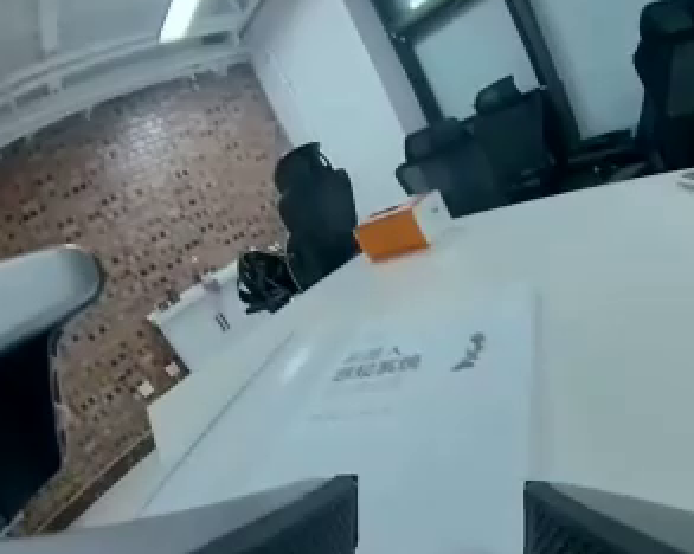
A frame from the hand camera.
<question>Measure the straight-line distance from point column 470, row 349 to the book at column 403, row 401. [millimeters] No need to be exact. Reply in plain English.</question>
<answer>Estimated: 60 mm.</answer>
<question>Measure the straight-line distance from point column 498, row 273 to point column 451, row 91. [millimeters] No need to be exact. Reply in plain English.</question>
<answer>Estimated: 2359 mm.</answer>
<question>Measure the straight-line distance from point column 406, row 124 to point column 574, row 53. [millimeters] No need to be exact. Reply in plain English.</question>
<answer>Estimated: 1149 mm.</answer>
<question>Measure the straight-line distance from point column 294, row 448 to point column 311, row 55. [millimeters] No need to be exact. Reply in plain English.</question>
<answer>Estimated: 2974 mm.</answer>
